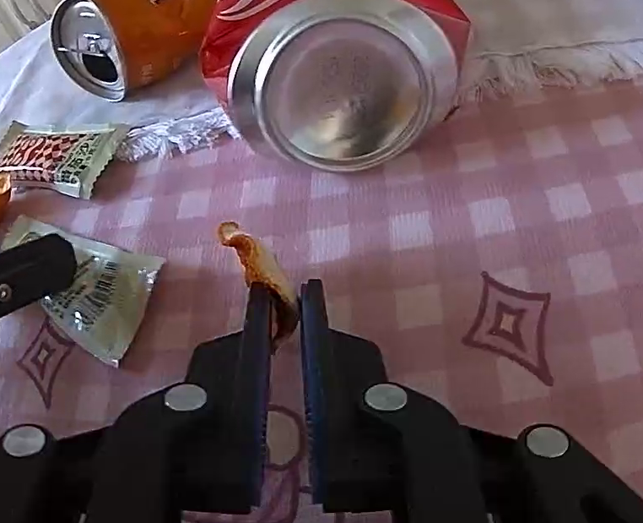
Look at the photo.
As far as I can tell, the spot at pixel column 383, row 68 is 13 centimetres from the camera.
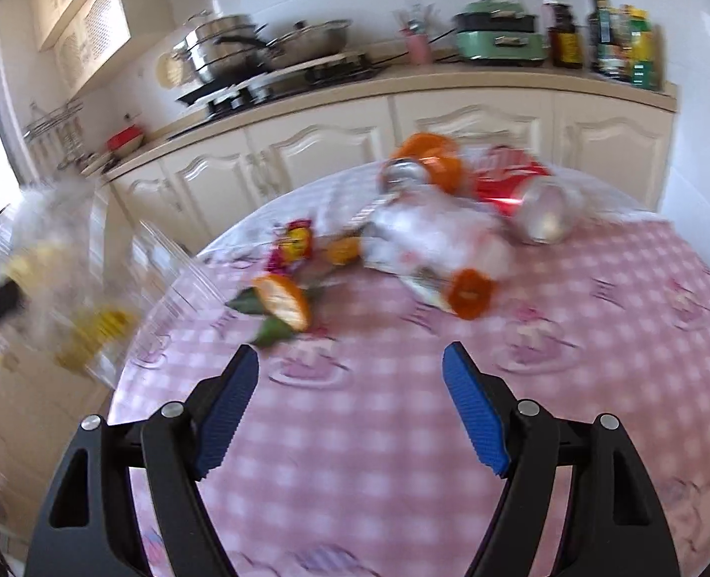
As far as I can tell, the spot at pixel column 493, row 238 is 19 centimetres from the camera.
